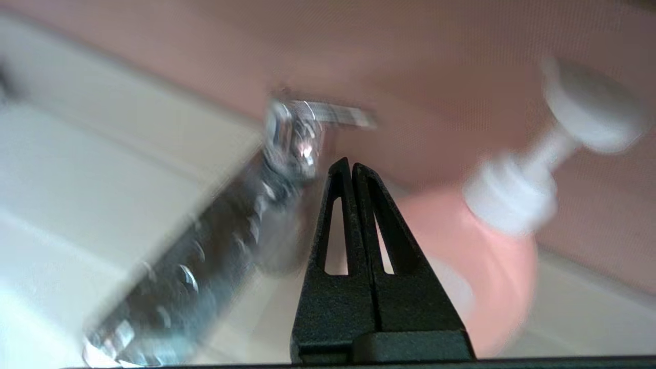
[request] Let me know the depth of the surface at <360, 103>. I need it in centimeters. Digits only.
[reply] 22.4
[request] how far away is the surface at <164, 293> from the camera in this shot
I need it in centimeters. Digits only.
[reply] 13.2
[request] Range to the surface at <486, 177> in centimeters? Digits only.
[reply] 13.9
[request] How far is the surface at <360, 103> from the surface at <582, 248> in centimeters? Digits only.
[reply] 18.3
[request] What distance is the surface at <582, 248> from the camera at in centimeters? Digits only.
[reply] 22.4
